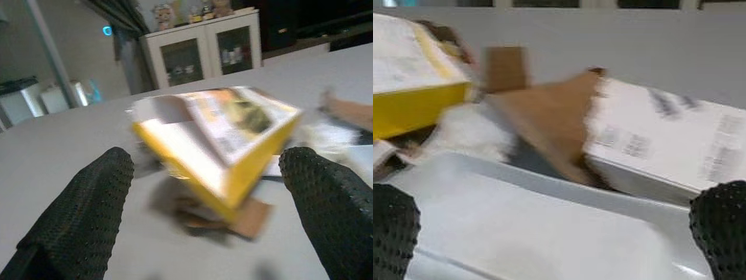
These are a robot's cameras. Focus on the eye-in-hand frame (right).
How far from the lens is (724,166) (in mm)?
195

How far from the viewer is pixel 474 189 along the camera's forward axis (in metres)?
0.187

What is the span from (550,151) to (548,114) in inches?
1.64

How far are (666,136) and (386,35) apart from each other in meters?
0.186

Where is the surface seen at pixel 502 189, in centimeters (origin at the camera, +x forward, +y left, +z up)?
(18.8, 2.6, -2.2)

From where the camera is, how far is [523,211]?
0.172 meters

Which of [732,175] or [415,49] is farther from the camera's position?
[415,49]

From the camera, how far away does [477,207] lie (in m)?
0.172

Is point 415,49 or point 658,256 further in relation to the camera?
point 415,49

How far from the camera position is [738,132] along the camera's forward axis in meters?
0.213

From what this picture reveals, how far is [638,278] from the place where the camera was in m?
0.142

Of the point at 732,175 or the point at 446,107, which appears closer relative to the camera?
the point at 732,175

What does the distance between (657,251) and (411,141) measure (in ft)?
0.609

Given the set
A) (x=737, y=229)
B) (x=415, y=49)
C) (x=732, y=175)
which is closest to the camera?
(x=737, y=229)

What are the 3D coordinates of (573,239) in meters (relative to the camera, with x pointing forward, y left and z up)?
(0.157, -0.005, -0.037)

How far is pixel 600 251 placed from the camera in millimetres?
152

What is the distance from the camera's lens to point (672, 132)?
0.214 m

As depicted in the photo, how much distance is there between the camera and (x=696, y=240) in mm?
103

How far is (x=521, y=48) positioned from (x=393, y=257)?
0.725 feet

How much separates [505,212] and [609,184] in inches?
2.57

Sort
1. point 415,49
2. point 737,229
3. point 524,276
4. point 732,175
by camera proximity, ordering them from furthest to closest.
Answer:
point 415,49 → point 732,175 → point 524,276 → point 737,229

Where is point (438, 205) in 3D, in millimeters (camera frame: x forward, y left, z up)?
(175, 52, -28)

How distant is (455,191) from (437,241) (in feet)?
0.117
